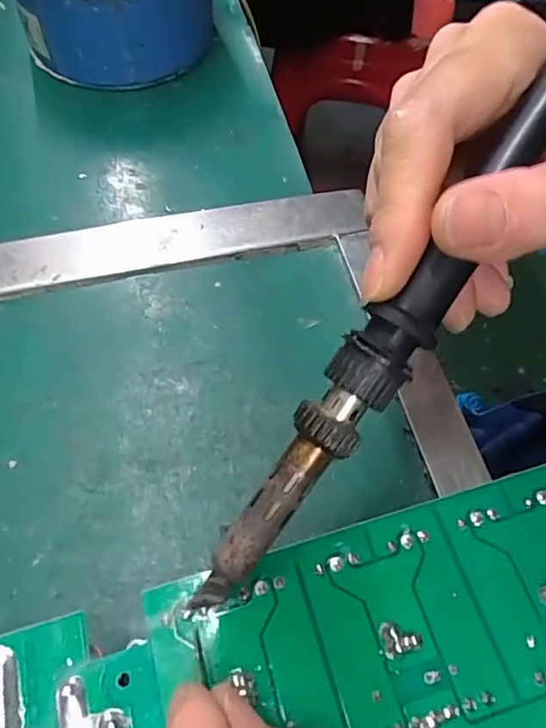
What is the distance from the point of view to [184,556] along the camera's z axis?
0.734ft

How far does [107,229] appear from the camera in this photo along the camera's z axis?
288 mm

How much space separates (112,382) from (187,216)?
0.320 ft

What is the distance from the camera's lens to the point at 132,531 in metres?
0.227

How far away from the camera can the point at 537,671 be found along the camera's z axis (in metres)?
0.157

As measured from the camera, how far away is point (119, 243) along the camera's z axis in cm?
28.5

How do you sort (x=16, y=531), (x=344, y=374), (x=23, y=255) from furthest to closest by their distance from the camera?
(x=23, y=255), (x=16, y=531), (x=344, y=374)

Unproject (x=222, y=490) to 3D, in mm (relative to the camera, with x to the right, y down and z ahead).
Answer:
(-21, 52, 236)

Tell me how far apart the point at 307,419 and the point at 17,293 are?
190 millimetres

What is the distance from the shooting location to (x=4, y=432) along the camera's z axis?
0.804 feet

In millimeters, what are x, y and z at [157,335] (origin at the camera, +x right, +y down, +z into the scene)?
(-56, -14, 269)

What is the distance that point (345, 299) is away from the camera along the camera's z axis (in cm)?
27.9

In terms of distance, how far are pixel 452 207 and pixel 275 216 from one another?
0.590ft

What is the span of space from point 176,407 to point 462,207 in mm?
162

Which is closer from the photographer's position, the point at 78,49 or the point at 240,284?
the point at 240,284

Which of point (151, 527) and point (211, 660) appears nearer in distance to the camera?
point (211, 660)

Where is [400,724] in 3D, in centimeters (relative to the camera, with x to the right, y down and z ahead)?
(3.3, 9.3, 15.2)

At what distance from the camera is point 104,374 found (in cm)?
25.7

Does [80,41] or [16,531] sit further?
[80,41]

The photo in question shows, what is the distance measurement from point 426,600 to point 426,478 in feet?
0.256

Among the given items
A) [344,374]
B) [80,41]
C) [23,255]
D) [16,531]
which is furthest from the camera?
[80,41]

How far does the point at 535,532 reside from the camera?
17.4cm

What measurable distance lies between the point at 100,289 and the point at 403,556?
0.621 feet
